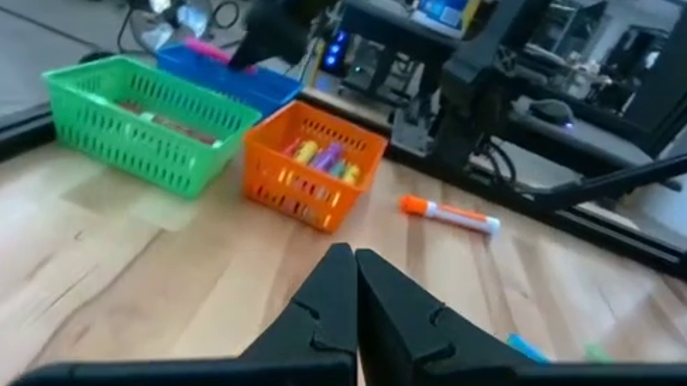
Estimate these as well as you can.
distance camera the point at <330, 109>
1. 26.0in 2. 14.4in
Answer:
1
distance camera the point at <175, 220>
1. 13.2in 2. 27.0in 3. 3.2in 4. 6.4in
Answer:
1
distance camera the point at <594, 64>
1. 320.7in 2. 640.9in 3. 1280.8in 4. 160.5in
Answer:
4
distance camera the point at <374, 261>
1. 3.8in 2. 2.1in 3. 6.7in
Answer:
1
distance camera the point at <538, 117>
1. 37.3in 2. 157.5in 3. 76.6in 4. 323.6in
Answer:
1
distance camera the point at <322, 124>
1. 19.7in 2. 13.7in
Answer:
1
